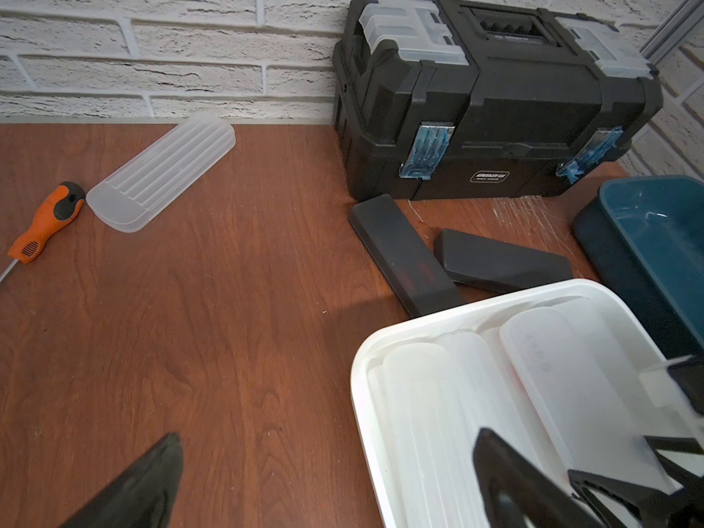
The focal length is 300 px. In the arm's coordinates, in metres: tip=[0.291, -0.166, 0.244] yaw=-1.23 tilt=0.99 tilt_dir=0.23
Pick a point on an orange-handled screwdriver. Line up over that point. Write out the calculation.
Orange-handled screwdriver: at (43, 223)
Spot straight below the gripper: (294, 447)
Gap right in the picture ≈ -0.303 m
Gap up in the picture ≈ 0.215 m
Picture right, in the arm's axes = (cos(yaw), sin(yaw)) = (cos(-1.23), sin(-1.23)) = (0.334, -0.942)
Picture up, in the arm's axes = (-sin(yaw), cos(yaw)) = (0.942, 0.334)
Move = gap right × picture right + gap up × picture up = -0.303 × (0.334, -0.942) + 0.215 × (0.942, 0.334) = (0.101, 0.357) m
Goal = tip + move = (0.291, -0.166) + (0.101, 0.357) = (0.392, 0.191) m
Distance to move = √(0.101² + 0.357²) = 0.371 m
Lined up to begin with (within 0.02 m)? 0.371 ≥ 0.02, so no
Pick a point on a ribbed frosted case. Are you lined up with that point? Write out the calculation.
Ribbed frosted case: at (162, 174)
Spot straight below the gripper: (294, 447)
Gap right in the picture ≈ -0.201 m
Gap up in the picture ≈ 0.312 m
Picture right, in the arm's axes = (cos(yaw), sin(yaw)) = (cos(-1.23), sin(-1.23)) = (0.334, -0.942)
Picture up, in the arm's axes = (-sin(yaw), cos(yaw)) = (0.942, 0.334)
Move = gap right × picture right + gap up × picture up = -0.201 × (0.334, -0.942) + 0.312 × (0.942, 0.334) = (0.227, 0.294) m
Goal = tip + move = (0.291, -0.166) + (0.227, 0.294) = (0.518, 0.128) m
Distance to move = √(0.227² + 0.294²) = 0.371 m
Lined up (within 0.02 m)? 0.371 ≥ 0.02, so no
